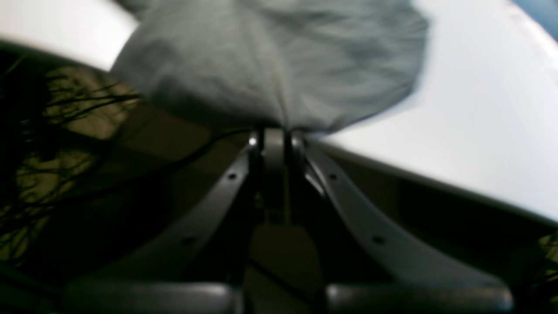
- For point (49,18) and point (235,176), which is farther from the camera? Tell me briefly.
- I think point (49,18).
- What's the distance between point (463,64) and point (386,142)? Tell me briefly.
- My estimate is 21.1cm.
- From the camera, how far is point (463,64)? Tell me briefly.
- That's 27.7cm.
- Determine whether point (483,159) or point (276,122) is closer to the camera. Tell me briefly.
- Point (276,122) is the nearer one.
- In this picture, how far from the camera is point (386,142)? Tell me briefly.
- It's roughly 15.8cm from the lens.
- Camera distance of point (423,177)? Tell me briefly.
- I'd say 15.7cm.
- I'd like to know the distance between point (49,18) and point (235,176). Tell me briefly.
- Roughly 14.6cm in a straight line.
